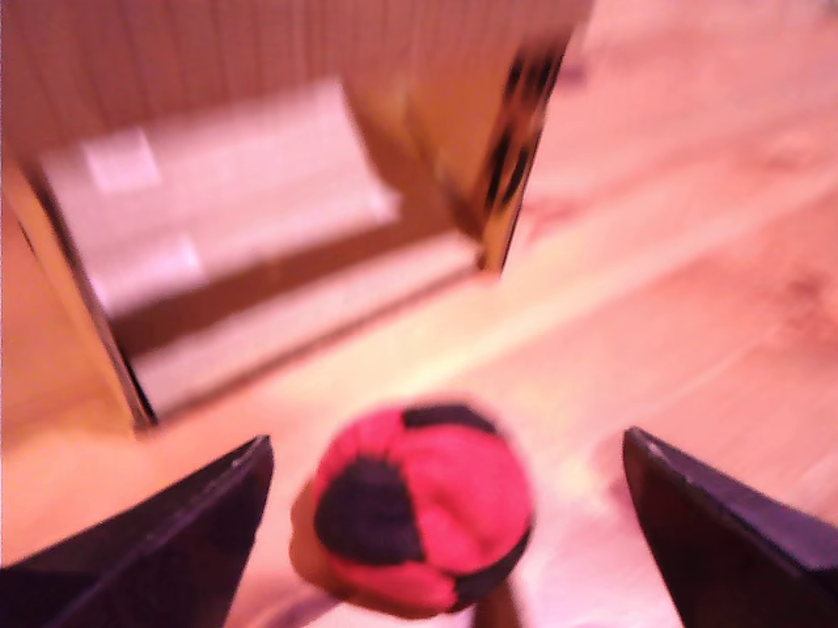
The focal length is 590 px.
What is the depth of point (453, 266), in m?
0.245
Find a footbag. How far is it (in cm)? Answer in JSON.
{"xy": [417, 512], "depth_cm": 14.7}
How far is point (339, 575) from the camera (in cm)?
16.7
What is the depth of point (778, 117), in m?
0.373
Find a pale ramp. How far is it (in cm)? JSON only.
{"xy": [224, 196], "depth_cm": 21.2}
